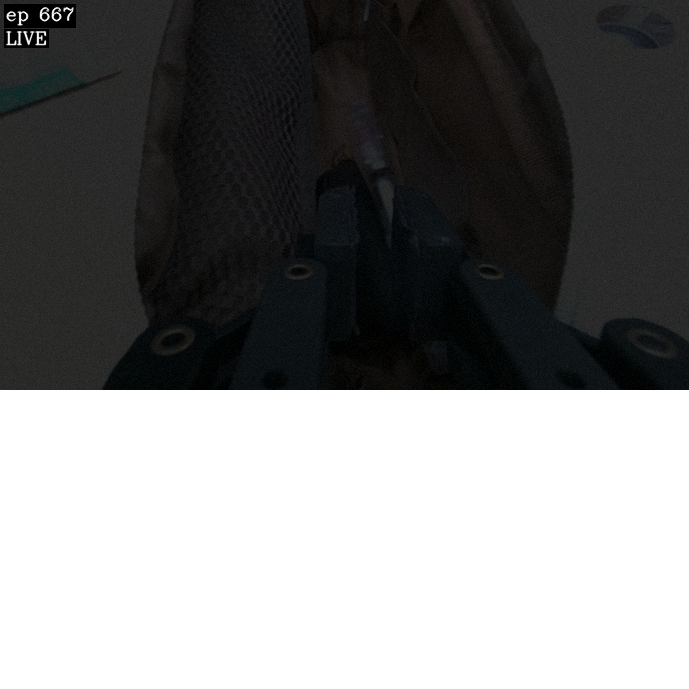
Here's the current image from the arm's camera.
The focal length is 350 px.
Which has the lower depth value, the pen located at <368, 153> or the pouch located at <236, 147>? The pouch is the nearer one.
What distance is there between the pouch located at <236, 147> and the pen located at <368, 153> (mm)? About 91 mm.
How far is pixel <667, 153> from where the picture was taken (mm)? Its depth is about 186 mm.
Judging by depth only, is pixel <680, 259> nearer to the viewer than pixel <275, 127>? No
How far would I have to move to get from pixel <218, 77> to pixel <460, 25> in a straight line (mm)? They're about 77 mm apart.
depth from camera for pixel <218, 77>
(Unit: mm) The depth is 115 mm.
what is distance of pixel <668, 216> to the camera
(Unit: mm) Its depth is about 168 mm.
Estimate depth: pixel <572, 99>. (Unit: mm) Around 208 mm.
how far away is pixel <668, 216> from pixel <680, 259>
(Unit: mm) The distance is about 21 mm.
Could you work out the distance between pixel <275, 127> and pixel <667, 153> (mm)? Roughly 206 mm.
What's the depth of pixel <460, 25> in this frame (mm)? Looks like 103 mm.
